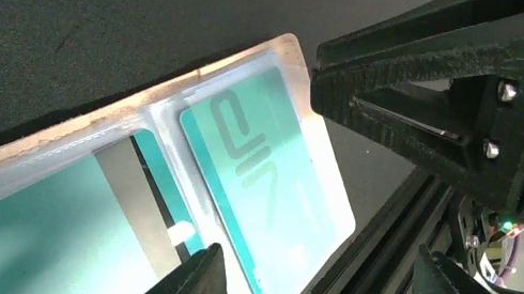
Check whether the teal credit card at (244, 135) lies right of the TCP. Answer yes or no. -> no
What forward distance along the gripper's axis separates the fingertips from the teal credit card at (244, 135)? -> Around 6.7 cm to go.
